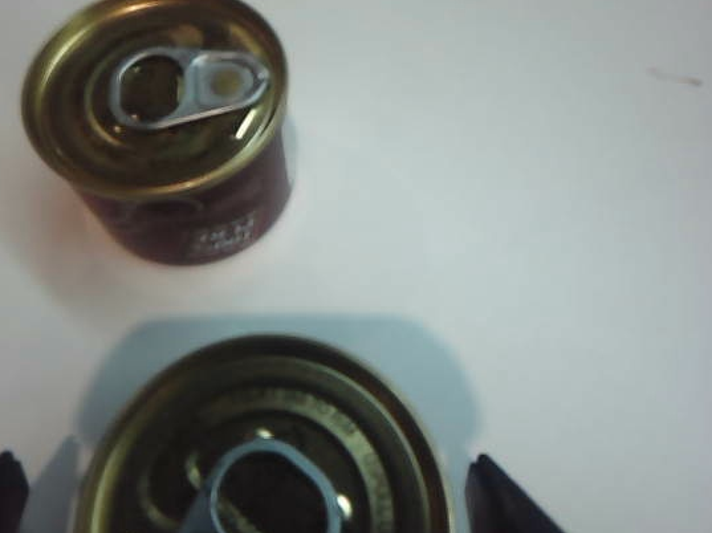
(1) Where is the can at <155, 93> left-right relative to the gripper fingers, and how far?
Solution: left 2.3 centimeters
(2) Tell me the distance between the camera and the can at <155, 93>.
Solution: 12.7 centimeters
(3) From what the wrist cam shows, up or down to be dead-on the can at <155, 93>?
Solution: up
